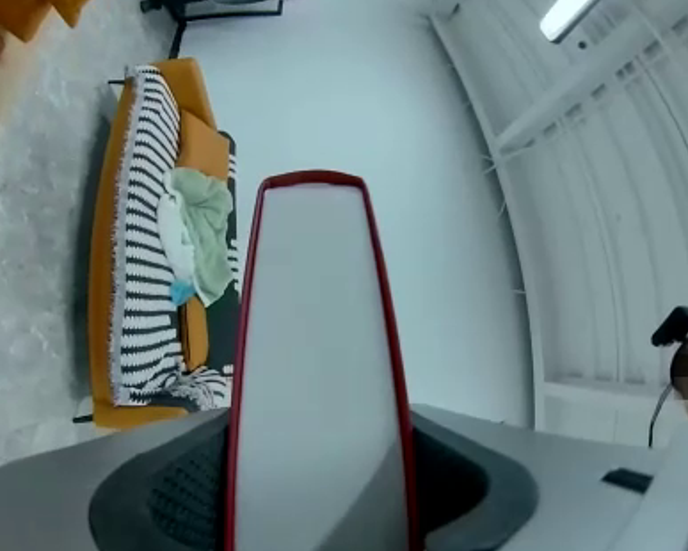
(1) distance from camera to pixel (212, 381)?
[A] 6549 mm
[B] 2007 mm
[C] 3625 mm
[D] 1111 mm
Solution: [D]
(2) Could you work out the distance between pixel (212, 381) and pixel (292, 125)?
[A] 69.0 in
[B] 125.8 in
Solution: [A]
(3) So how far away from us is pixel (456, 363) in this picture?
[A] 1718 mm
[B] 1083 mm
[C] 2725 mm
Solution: [A]
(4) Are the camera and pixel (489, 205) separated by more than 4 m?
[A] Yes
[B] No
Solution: [B]
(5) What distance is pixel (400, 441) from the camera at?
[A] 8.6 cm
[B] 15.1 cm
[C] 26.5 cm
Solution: [A]
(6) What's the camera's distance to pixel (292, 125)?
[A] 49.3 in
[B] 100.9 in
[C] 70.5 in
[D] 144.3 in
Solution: [C]
